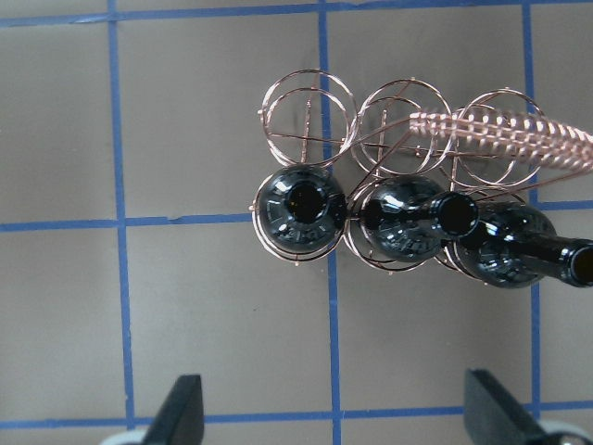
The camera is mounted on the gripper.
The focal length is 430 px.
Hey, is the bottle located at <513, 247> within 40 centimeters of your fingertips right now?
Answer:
yes
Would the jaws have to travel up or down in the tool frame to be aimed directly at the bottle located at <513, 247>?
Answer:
up
